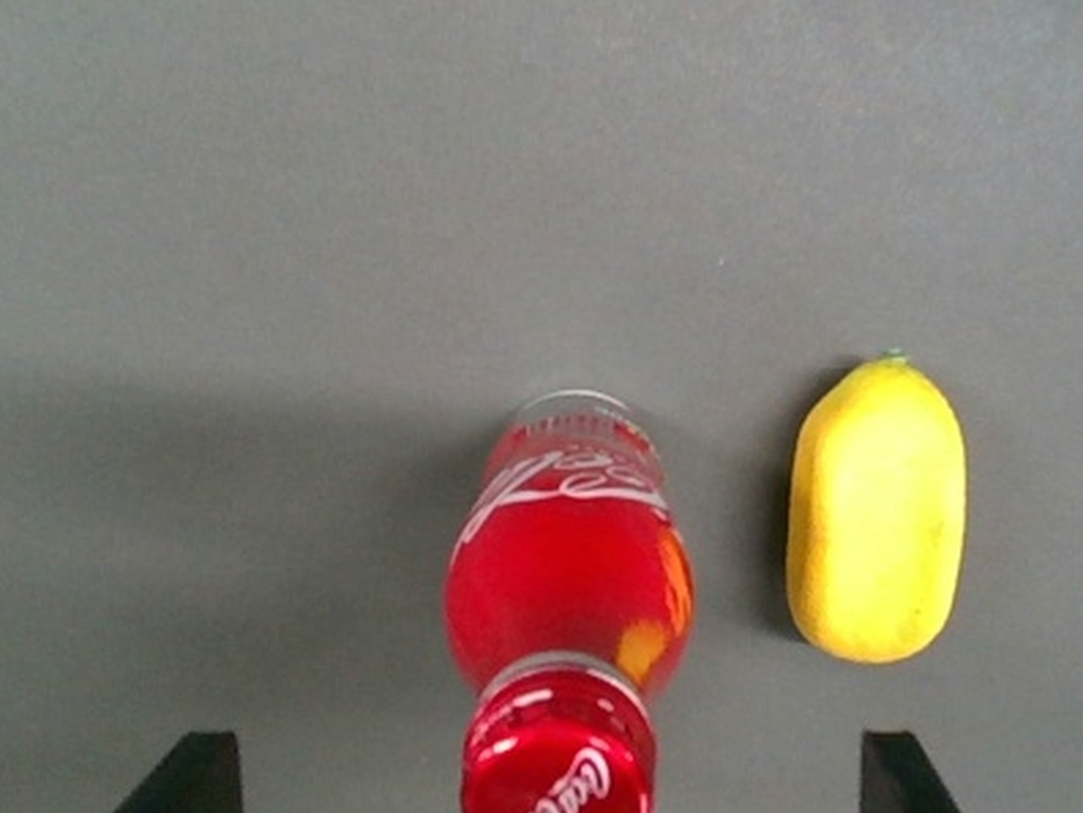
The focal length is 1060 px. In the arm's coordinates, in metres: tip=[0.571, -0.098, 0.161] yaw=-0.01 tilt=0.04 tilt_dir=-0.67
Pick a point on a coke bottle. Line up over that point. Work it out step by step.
Coke bottle: pixel (563, 609)
Going straight down, the gripper lands at: (539, 752)
Error right in the image ≈ 0.004 m
Error up in the image ≈ 0.012 m
Image right, in the arm's axes = (cos(yaw), sin(yaw)) = (cos(-0.01), sin(-0.01)) = (1.000, -0.010)
Image up, in the arm's axes = (-sin(yaw), cos(yaw)) = (0.010, 1.000)
Move = error right * image right + error up * image up = 0.004 * (1.000, -0.010) + 0.012 * (0.010, 1.000) = (0.004, 0.012) m
New position = tip + move = (0.571, -0.098) + (0.004, 0.012) = (0.575, -0.086) m
Distance to move = sqrt(0.004^2 + 0.012^2) = 0.013 m
Lined up already (within 0.02 m)? 0.013 < 0.02, so yes
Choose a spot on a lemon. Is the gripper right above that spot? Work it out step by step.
Lemon: pixel (877, 506)
Going straight down, the gripper lands at: (539, 752)
Error right in the image ≈ 0.085 m
Error up in the image ≈ 0.003 m
Image right, in the arm's axes = (cos(yaw), sin(yaw)) = (cos(-0.01), sin(-0.01)) = (1.000, -0.010)
Image up, in the arm's axes = (-sin(yaw), cos(yaw)) = (0.010, 1.000)
Move = error right * image right + error up * image up = 0.085 * (1.000, -0.010) + 0.003 * (0.010, 1.000) = (0.085, 0.002) m
New position = tip + move = (0.571, -0.098) + (0.085, 0.002) = (0.656, -0.096) m
Distance to move = sqrt(0.085^2 + 0.002^2) = 0.085 m
Lined up (within 0.02 m)? 0.085 >= 0.02, so no
